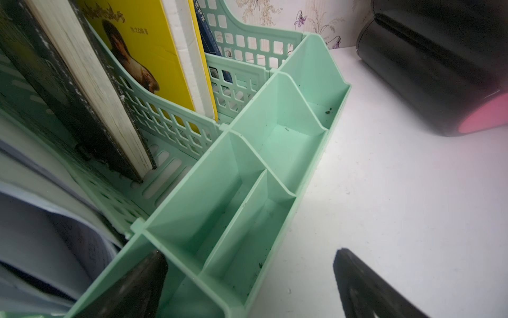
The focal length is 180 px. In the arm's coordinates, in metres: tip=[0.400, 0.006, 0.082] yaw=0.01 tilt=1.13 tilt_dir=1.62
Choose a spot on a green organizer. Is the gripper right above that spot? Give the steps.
Green organizer: pixel (233, 172)
Spot straight below the gripper: (256, 268)
Error right in the image ≈ -0.017 m
Error up in the image ≈ 0.069 m
Image right, in the arm's axes = (cos(yaw), sin(yaw)) = (cos(0.01), sin(0.01)) = (1.000, 0.010)
Image up, in the arm's axes = (-sin(yaw), cos(yaw)) = (-0.010, 1.000)
Move = error right × image right + error up × image up = -0.017 × (1.000, 0.010) + 0.069 × (-0.010, 1.000) = (-0.018, 0.069) m
Target = tip + move = (0.400, 0.006) + (-0.018, 0.069) = (0.382, 0.075) m
Distance to move = √((-0.018)² + 0.069²) = 0.071 m
Lined up (within 0.02 m)? 0.071 ≥ 0.02, so no
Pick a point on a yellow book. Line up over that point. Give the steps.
Yellow book: pixel (149, 31)
Spot straight below the gripper: (256, 268)
Error right in the image ≈ -0.089 m
Error up in the image ≈ 0.172 m
Image right, in the arm's axes = (cos(yaw), sin(yaw)) = (cos(0.01), sin(0.01)) = (1.000, 0.010)
Image up, in the arm's axes = (-sin(yaw), cos(yaw)) = (-0.010, 1.000)
Move = error right × image right + error up × image up = -0.089 × (1.000, 0.010) + 0.172 × (-0.010, 1.000) = (-0.091, 0.171) m
Target = tip + move = (0.400, 0.006) + (-0.091, 0.171) = (0.309, 0.177) m
Distance to move = √((-0.091)² + 0.171²) = 0.194 m
Lined up before the move (within 0.02 m)? 0.194 ≥ 0.02, so no
